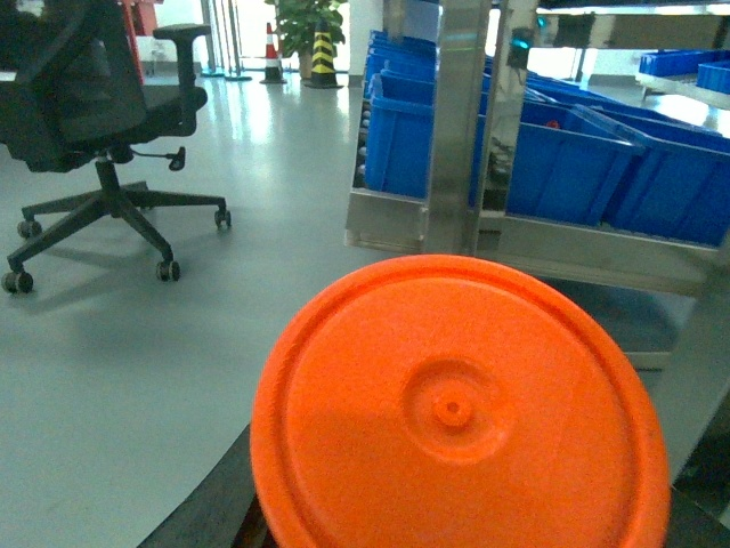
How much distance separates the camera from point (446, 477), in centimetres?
roughly 6.4cm

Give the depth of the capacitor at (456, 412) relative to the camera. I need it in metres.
roughly 0.065m

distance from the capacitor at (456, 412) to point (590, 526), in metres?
roughly 0.023m

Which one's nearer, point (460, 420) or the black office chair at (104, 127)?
point (460, 420)

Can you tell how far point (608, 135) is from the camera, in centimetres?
roughly 89.4cm

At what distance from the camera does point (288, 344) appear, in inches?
roughly 2.6in

